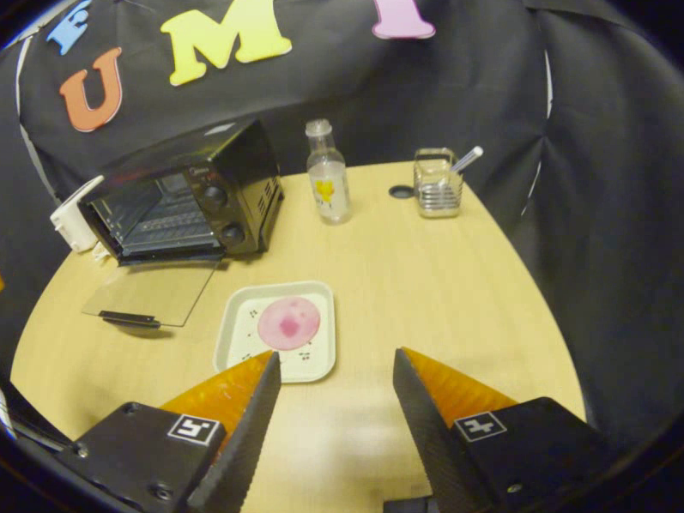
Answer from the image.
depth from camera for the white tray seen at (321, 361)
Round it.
Around 28 centimetres.
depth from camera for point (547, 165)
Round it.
Around 64 centimetres.
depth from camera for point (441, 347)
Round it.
Around 27 centimetres.
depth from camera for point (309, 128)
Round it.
Around 36 centimetres.
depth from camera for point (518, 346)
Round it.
Around 25 centimetres.
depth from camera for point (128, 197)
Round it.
Around 45 centimetres.
